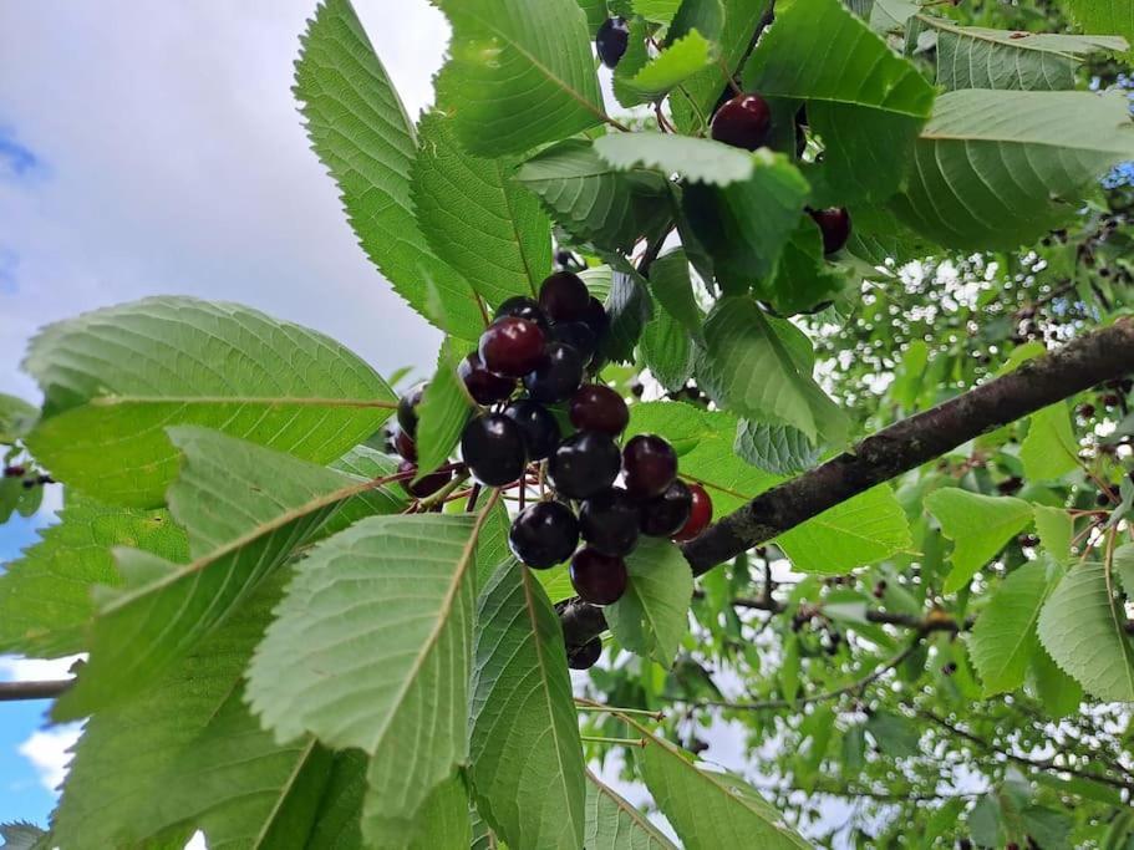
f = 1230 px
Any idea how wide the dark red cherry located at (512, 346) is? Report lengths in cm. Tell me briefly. My estimate is 1.7 cm.
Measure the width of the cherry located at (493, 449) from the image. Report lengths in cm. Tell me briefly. Around 1.6 cm, I'd say.
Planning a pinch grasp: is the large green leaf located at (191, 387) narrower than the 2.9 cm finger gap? No
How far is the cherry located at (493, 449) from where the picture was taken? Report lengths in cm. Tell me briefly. About 30.9 cm.
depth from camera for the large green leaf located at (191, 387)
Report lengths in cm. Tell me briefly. Approximately 30.1 cm.
